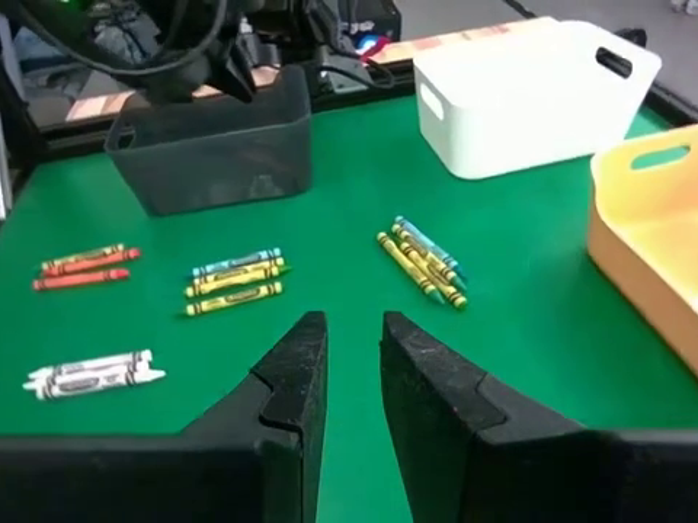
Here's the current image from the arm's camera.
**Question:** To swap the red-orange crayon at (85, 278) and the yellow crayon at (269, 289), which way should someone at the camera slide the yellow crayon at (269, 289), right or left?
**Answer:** left

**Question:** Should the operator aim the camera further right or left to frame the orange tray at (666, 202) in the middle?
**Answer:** right

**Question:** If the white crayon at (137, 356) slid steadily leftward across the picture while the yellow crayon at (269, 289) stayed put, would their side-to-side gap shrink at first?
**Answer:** no

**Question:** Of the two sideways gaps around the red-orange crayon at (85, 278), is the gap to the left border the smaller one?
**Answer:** yes

